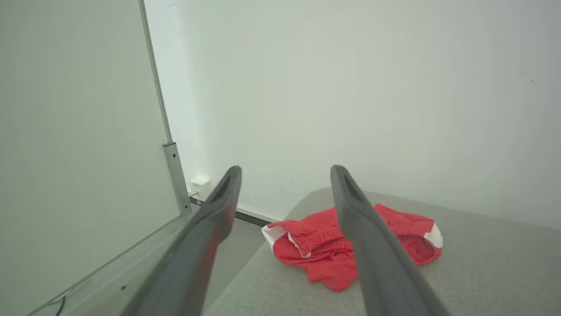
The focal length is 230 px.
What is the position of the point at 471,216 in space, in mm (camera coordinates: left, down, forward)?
(-357, 109, 395)

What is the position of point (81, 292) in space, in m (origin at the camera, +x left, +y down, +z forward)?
(0.612, 0.414, 0.640)

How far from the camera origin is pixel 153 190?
2.600 ft

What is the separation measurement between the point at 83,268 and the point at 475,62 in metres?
1.15

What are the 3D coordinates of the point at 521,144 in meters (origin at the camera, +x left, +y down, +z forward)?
(-0.522, -0.030, 0.453)

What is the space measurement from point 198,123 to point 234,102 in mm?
204

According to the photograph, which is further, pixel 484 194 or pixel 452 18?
pixel 484 194

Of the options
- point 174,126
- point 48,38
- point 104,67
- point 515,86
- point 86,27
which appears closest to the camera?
point 515,86

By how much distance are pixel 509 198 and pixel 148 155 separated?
1027mm

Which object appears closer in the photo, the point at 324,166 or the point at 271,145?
the point at 324,166

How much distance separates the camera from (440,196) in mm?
556

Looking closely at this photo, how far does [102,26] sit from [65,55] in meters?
0.13

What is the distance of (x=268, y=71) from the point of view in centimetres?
69.1

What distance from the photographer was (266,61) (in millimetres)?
683

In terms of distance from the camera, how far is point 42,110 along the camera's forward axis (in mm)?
505

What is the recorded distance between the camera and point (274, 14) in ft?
2.08

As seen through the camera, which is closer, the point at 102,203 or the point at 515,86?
the point at 515,86

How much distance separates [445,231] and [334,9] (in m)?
0.55

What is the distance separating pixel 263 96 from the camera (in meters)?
0.72

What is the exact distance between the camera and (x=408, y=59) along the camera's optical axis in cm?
51.6

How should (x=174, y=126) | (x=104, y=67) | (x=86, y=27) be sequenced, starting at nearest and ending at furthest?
(x=86, y=27), (x=104, y=67), (x=174, y=126)

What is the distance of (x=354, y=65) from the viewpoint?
0.57 metres

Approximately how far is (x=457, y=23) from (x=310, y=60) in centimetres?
33.6
